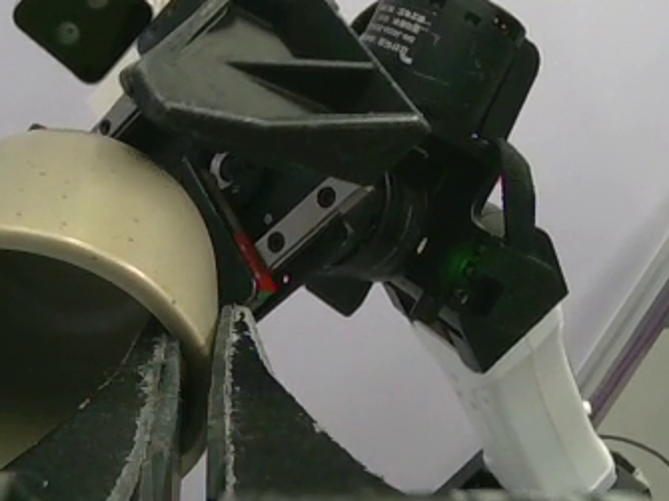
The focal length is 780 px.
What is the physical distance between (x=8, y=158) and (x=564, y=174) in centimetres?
68.4

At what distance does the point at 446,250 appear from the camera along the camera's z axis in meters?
0.330

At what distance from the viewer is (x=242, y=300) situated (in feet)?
0.725

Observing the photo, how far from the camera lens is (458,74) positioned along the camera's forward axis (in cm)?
29.0

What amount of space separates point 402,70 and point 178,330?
19.1cm

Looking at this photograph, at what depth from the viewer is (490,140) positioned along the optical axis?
0.324 metres

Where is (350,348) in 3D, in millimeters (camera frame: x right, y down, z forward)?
(14, 93, 764)

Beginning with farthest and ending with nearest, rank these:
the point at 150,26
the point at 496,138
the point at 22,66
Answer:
the point at 22,66 → the point at 496,138 → the point at 150,26

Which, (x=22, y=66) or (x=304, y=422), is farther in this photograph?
(x=22, y=66)

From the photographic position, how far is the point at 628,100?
0.752 m

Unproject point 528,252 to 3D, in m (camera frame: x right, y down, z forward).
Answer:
(0.080, 0.000, 0.337)

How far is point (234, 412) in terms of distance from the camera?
0.094 meters

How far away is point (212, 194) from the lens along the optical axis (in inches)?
9.16

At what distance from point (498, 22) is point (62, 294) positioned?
0.195 m

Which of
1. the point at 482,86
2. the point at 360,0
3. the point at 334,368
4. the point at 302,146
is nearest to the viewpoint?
the point at 302,146

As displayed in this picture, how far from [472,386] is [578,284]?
43.3 centimetres

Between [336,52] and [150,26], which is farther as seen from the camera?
[150,26]

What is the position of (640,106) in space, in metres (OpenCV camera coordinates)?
(0.286, -0.137, 0.756)

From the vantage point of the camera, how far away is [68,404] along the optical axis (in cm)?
16.4

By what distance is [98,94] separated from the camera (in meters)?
0.643

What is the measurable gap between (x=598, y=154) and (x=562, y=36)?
0.119m

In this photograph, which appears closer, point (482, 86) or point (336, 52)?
point (336, 52)

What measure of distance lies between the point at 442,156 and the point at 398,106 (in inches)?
4.94
